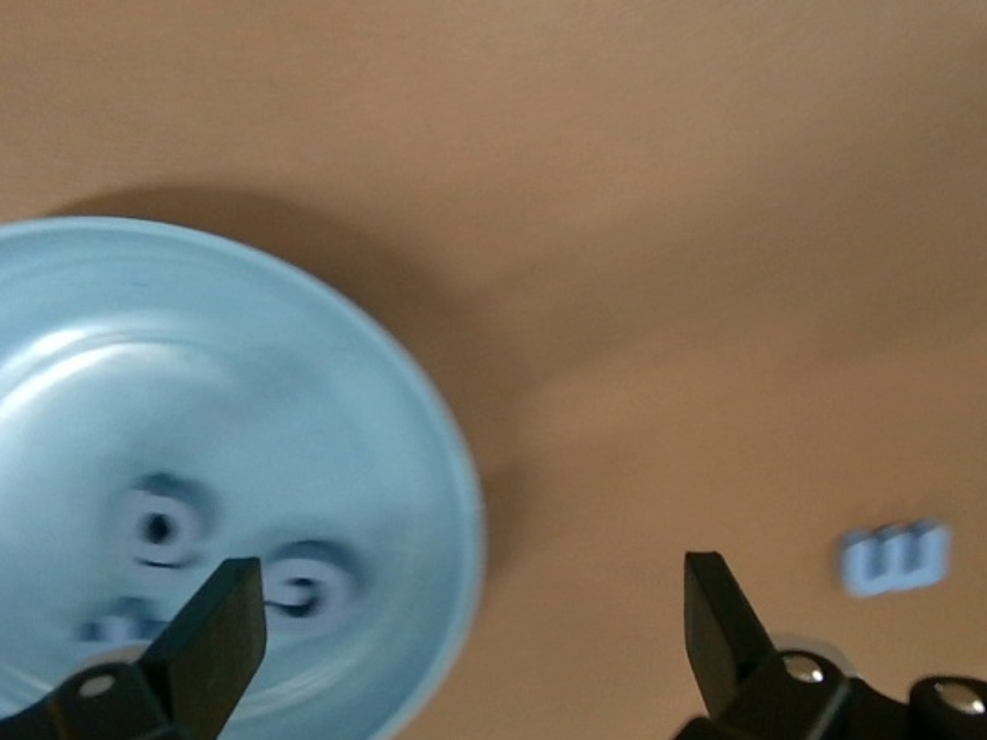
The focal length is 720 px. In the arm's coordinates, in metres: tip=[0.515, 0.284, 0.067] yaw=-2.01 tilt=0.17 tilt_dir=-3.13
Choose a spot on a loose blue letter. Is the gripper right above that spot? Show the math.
Loose blue letter: pixel (891, 555)
Spot straight below the gripper: (469, 429)
Gap right in the picture ≈ 0.153 m
Gap up in the picture ≈ -0.057 m
Picture right, in the arm's axes = (cos(yaw), sin(yaw)) = (cos(-2.01), sin(-2.01)) = (-0.425, -0.905)
Picture up, in the arm's axes = (-sin(yaw), cos(yaw)) = (0.905, -0.425)
Move = gap right * picture right + gap up * picture up = 0.153 * (-0.425, -0.905) + (-0.057) * (0.905, -0.425) = (-0.117, -0.114) m
Goal = tip + move = (0.515, 0.284) + (-0.117, -0.114) = (0.398, 0.170) m
Distance to move = sqrt((-0.117)^2 + (-0.114)^2) = 0.163 m
Lined up (within 0.02 m)? 0.163 >= 0.02, so no
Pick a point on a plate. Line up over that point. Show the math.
Plate: pixel (37, 417)
Spot straight below the gripper: (469, 429)
Gap right in the picture ≈ -0.130 m
Gap up in the picture ≈ 0.014 m
Picture right, in the arm's axes = (cos(yaw), sin(yaw)) = (cos(-2.01), sin(-2.01)) = (-0.425, -0.905)
Picture up, in the arm's axes = (-sin(yaw), cos(yaw)) = (0.905, -0.425)
Move = gap right * picture right + gap up * picture up = -0.130 * (-0.425, -0.905) + 0.014 * (0.905, -0.425) = (0.068, 0.112) m
Goal = tip + move = (0.515, 0.284) + (0.068, 0.112) = (0.583, 0.396) m
Distance to move = sqrt(0.068^2 + 0.112^2) = 0.131 m
Lined up to begin with (within 0.02 m)? 0.131 >= 0.02, so no
